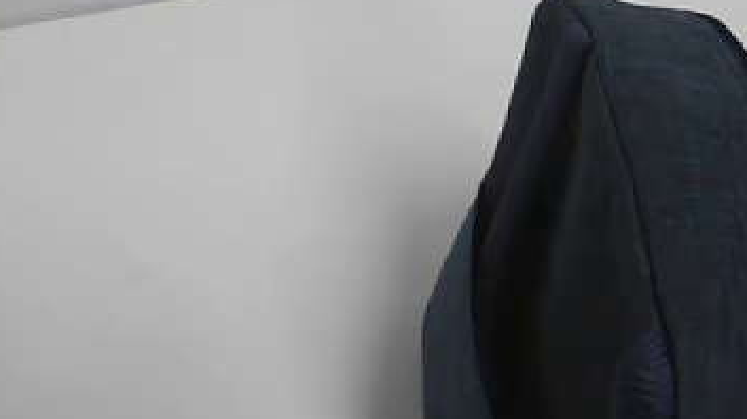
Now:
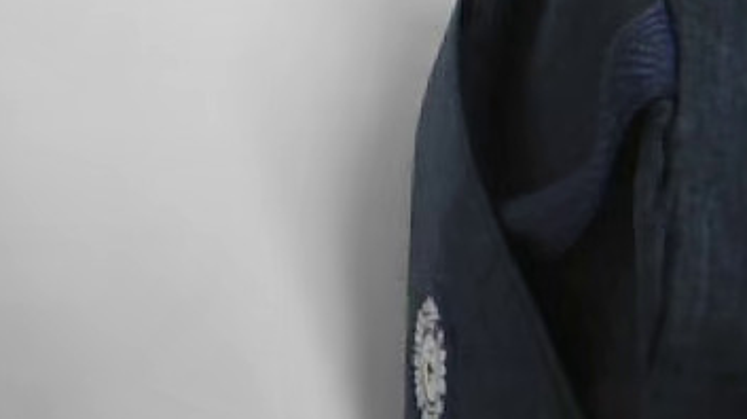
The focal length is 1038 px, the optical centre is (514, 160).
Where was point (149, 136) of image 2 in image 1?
[172, 332]
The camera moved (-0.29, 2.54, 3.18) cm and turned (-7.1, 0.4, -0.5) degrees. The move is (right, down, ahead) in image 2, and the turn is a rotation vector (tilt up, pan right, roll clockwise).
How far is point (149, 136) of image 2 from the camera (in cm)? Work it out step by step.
Same point in image 1: (172, 332)
Lens distortion: small
Corrected for the turn = (172, 332) rotated by (7.1, -0.4, 0.5) degrees = (167, 199)
Shift in y = 199 - 136 = 63 px
Pixels from centre = 199 - 160 = 39 px
Depth = (focal length * move down - pixels from centre * move ahead) / shift = (1038 * 2.54 - 39 * 3.18) / 63 = (2636.52 - 124.02) / 63 = 2512.5 / 63 = 39.9 cm
